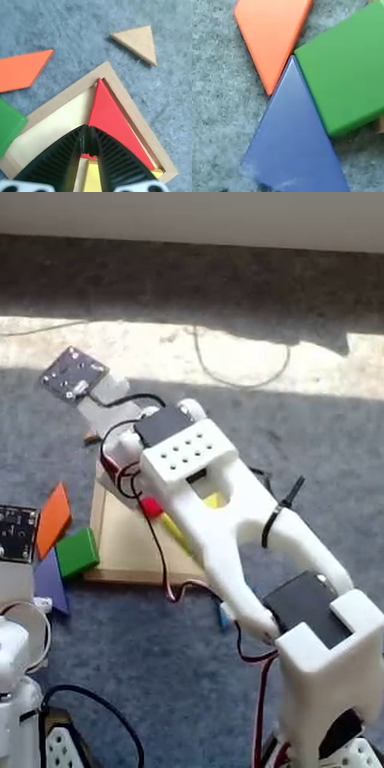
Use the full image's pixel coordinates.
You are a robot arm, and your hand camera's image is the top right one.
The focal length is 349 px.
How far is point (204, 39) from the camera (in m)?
0.136
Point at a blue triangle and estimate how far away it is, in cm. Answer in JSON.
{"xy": [304, 160], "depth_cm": 12.0}
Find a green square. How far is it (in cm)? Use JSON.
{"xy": [358, 67], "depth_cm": 11.6}
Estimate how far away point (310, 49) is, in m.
0.124
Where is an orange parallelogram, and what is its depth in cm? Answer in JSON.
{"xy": [278, 4], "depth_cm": 12.6}
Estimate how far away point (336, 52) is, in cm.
12.0
